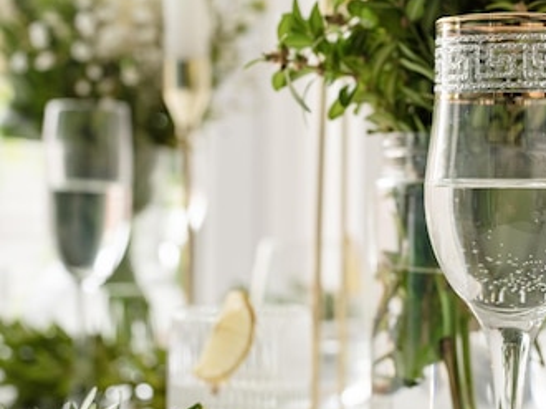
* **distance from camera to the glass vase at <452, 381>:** 92.0 cm.
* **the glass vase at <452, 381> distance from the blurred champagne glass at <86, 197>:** 38.3 cm.
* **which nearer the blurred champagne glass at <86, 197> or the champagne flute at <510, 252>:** The champagne flute.
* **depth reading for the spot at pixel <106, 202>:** 124.3 cm.
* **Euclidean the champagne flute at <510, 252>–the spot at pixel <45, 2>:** 75.7 cm.
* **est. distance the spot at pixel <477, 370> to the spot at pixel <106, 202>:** 38.1 cm.
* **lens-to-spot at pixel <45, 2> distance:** 148.9 cm.
